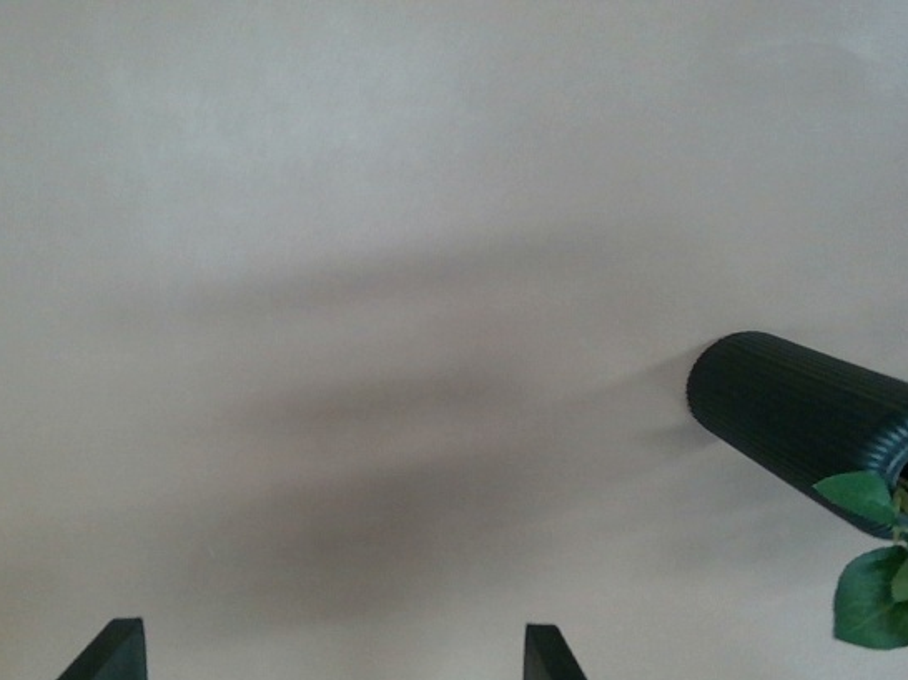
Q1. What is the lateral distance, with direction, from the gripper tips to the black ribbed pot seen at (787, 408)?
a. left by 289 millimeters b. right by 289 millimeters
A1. b

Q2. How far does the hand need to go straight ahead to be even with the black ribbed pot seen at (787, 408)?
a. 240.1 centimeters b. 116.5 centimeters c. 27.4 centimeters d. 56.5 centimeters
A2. c

